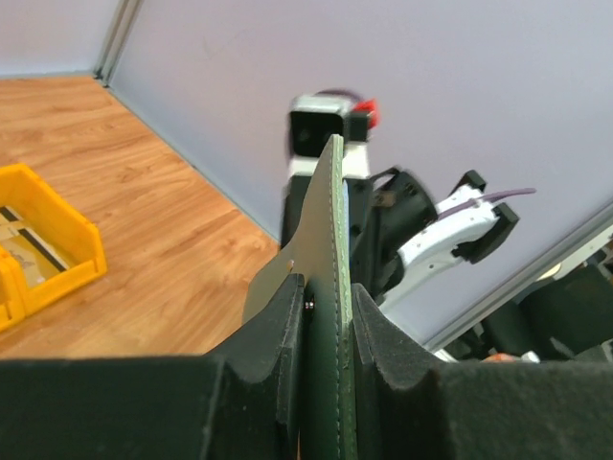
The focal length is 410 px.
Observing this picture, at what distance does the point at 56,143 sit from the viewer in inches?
29.75

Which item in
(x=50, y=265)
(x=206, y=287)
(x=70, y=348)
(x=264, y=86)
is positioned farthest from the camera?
(x=264, y=86)

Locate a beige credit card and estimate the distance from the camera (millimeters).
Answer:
(19, 240), 576 millimeters

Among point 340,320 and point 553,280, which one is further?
point 553,280

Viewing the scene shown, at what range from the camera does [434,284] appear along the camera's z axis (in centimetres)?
91.6

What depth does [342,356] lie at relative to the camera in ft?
0.313

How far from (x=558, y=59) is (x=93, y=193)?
82.9 cm

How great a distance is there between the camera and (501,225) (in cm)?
49.9

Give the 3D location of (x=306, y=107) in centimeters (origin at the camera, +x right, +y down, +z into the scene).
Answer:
(0.1, -8.5, 28.8)

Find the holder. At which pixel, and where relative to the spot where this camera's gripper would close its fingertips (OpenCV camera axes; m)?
(332,230), offset (-0.001, -0.020, -0.027)

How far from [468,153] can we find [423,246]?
429mm

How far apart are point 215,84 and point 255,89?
9.8 cm

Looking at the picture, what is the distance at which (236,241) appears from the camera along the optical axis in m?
0.856

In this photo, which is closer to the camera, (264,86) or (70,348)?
(70,348)

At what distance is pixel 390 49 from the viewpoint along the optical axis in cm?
77.6

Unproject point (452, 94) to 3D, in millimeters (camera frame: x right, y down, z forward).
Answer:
(276, -255, 763)

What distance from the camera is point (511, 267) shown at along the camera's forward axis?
0.843m

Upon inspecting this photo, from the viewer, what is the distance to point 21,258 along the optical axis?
558 millimetres

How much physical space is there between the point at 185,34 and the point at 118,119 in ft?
0.772
